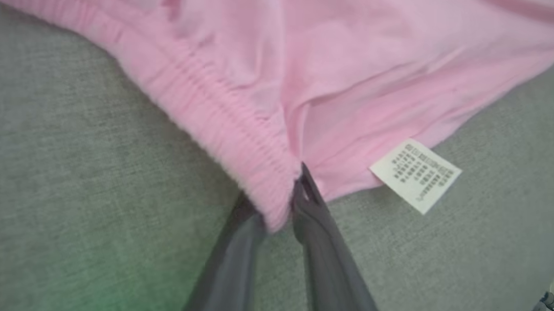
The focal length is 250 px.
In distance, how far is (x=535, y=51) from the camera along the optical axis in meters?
0.17

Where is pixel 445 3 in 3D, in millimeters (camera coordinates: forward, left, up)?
(148, -103, 93)

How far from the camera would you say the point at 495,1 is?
0.537 ft

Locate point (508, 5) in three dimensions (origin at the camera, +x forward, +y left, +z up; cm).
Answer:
(16.6, -16.1, 10.4)

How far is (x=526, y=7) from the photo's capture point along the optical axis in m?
0.17

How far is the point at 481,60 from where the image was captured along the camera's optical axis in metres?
0.16

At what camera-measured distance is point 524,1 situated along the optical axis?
166mm

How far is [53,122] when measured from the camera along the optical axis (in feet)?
0.23

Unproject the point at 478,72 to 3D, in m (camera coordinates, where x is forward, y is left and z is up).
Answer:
(0.155, -0.127, 0.052)

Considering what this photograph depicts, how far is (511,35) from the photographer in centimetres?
16.3

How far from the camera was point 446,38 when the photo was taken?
0.463ft

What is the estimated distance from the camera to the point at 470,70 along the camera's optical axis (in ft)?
0.50
